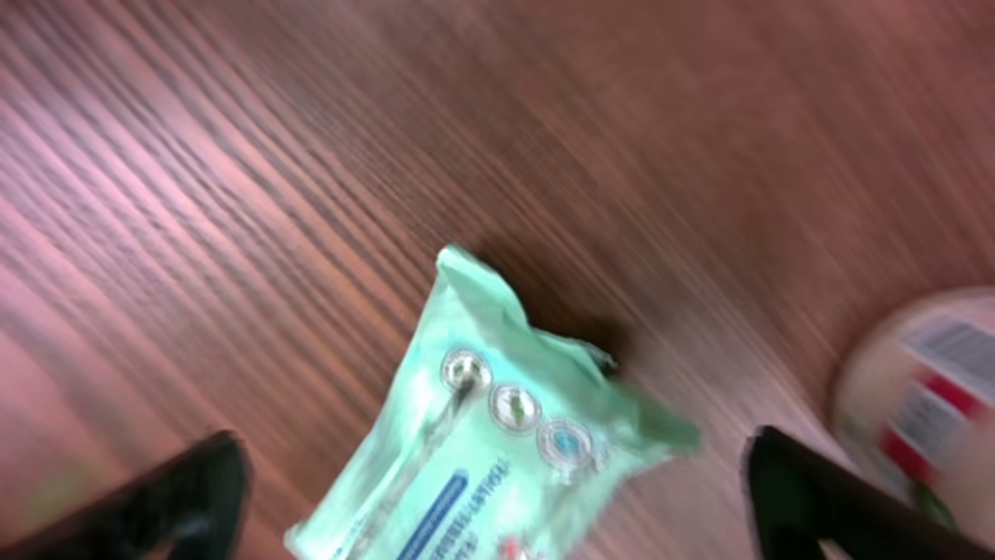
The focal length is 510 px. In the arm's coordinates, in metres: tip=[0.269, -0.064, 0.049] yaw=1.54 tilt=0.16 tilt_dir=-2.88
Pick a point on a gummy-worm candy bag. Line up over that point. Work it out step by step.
Gummy-worm candy bag: pixel (502, 448)
Spot straight below the gripper: (503, 369)
Error right in the image ≈ 0.000 m
Error up in the image ≈ -0.024 m
Image right, in the arm's axes = (cos(yaw), sin(yaw)) = (cos(1.54), sin(1.54)) = (0.031, 1.000)
Image up, in the arm's axes = (-sin(yaw), cos(yaw)) = (-1.000, 0.031)
Move = error right × image right + error up × image up = 0.000 × (0.031, 1.000) + (-0.024) × (-1.000, 0.031) = (0.024, -0.001) m
New position = tip + move = (0.269, -0.064) + (0.024, -0.001) = (0.293, -0.065) m
Distance to move = √(0.024² + (-0.001)²) = 0.024 m
Lined up before moving (within 0.02 m)? 0.024 ≥ 0.02, so no
